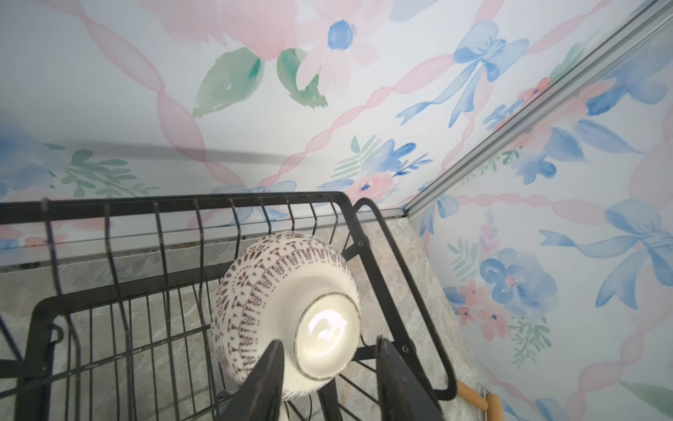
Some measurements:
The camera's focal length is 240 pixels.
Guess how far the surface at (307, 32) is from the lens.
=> 8.9 inches.
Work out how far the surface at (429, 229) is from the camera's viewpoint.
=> 28.4 inches.
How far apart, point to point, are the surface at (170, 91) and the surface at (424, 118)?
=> 14.6 inches.
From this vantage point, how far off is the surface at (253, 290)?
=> 5.4 inches.
